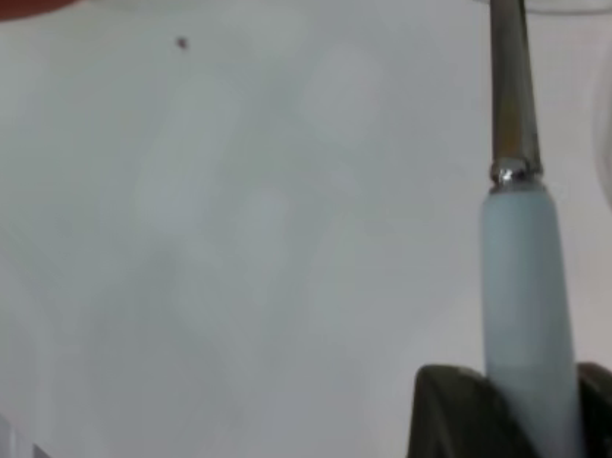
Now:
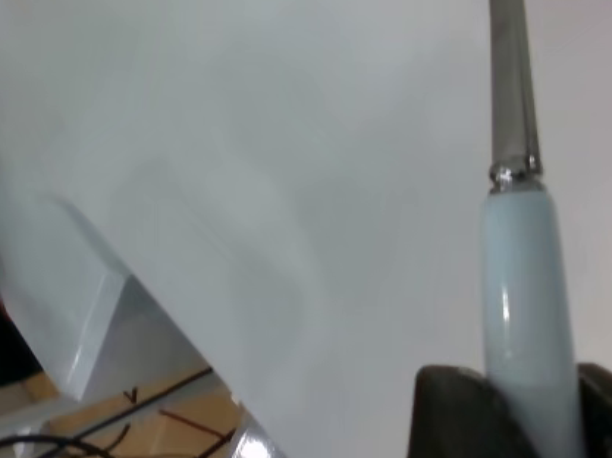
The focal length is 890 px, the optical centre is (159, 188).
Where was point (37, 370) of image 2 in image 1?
out of view
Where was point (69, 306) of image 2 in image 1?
out of view
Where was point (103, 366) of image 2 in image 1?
out of view
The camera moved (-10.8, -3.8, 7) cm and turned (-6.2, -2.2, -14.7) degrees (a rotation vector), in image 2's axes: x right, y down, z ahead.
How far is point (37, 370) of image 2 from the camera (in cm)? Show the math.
Match in image 1: out of view, so can't triangulate
Estimated depth ≈ 129.3 cm
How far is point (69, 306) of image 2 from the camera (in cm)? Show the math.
Match in image 1: out of view, so can't triangulate
Estimated depth ≈ 112.7 cm
